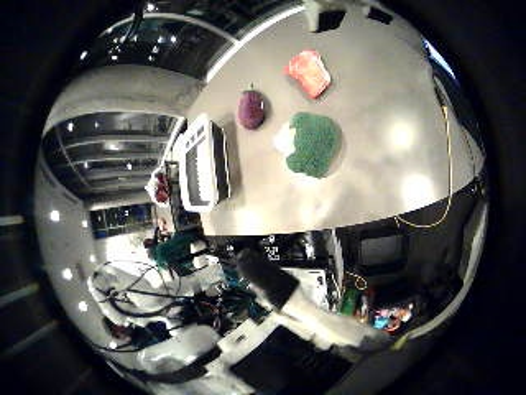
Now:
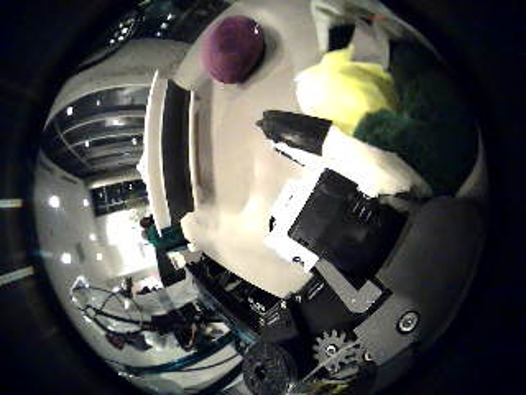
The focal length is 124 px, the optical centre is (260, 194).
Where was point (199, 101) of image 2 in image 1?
[226, 134]
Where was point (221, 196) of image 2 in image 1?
[246, 185]
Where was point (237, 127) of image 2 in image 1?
[255, 150]
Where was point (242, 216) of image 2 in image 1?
[260, 190]
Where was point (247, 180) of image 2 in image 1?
[262, 172]
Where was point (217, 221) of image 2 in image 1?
[244, 201]
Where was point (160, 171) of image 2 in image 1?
[214, 171]
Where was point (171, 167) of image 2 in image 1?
[218, 170]
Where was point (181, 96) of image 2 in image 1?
[218, 131]
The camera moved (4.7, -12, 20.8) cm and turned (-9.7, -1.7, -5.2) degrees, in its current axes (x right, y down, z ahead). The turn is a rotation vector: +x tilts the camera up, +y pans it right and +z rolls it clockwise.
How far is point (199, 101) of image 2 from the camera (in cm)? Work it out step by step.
Match in image 1: (226, 134)
Lens distortion: too large to triangulate
Estimated depth ~ 25.0 cm
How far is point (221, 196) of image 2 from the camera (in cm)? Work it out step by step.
Match in image 1: (246, 185)
Lens distortion: small
Corrected for the turn = (246, 185) rotated by (9.7, 1.7, 5.2) degrees = (251, 162)
Parallax in y = 162 - 196 = -34 px
Pixels from centre = 162 - 194 = -32 px
Depth = (focal length * move down - pixels from centre * move ahead) / parallax = (124 * (-12) - (-32) * 20.8) / (-34) = (-1488 - (-665.6)) / (-34) = -822.4 / (-34) = 24.2 cm
